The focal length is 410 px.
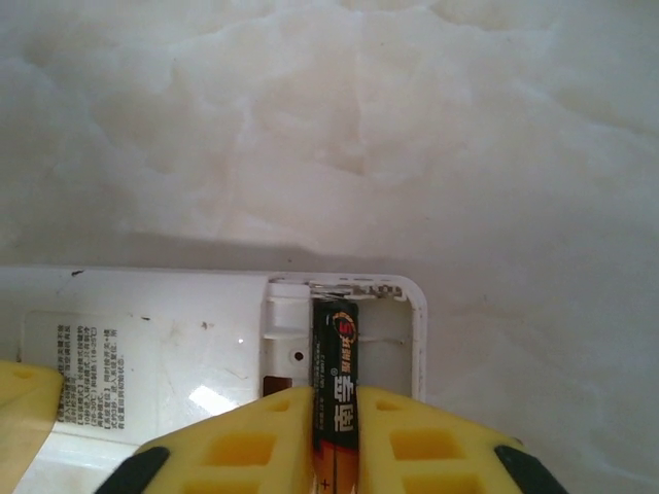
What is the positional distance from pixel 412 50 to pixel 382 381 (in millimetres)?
83

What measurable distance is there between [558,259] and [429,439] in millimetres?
52

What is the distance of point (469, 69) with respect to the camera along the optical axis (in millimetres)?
98

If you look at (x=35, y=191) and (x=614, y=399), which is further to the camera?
(x=35, y=191)

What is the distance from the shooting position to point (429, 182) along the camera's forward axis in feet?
0.326

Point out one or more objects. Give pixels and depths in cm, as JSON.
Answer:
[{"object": "battery", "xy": [337, 360], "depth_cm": 8.9}]

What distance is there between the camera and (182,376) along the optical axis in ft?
0.308

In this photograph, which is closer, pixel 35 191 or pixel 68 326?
pixel 68 326

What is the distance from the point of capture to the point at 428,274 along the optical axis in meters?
0.099

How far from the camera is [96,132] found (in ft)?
0.402

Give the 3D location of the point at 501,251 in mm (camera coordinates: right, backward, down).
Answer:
(41, -95, 0)

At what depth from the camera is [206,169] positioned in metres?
0.113

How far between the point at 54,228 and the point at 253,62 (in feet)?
0.264

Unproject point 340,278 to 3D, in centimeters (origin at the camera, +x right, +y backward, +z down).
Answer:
(0.3, -10.1, 0.7)

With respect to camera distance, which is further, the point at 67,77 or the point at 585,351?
the point at 67,77

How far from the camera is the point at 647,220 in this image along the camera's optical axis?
8.8 cm

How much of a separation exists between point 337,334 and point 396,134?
0.169 feet

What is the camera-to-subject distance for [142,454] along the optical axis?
62 millimetres
